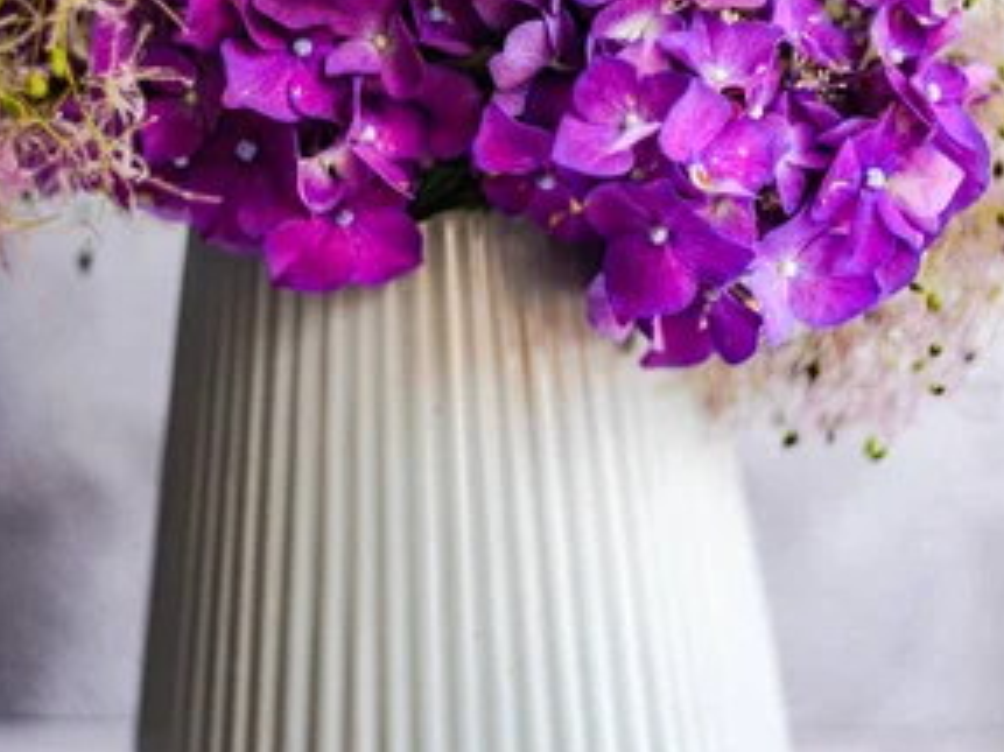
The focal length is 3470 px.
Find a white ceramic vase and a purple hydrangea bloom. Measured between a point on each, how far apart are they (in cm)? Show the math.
White ceramic vase: at (456, 715), depth: about 78.1 cm
Purple hydrangea bloom: at (725, 124), depth: about 74.5 cm
Gap in the image plane: about 14.5 cm
Depth gap = 78.1 - 74.5 = 3.6 cm
Total distance = sqrt(gap in the image plane^2 + depth gap^2) = sqrt(14.5^2 + 3.6^2) = 14.9 cm
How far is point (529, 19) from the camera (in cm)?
75.6
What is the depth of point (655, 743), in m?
0.79
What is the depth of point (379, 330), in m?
0.79
